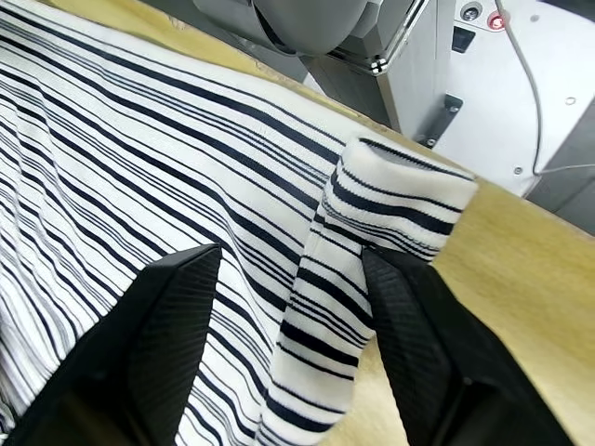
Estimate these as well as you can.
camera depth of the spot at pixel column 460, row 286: 10.3 cm
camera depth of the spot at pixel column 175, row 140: 15.5 cm
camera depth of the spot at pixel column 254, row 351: 12.8 cm
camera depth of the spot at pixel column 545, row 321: 9.7 cm
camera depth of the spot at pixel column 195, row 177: 14.8 cm
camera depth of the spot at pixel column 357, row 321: 10.2 cm
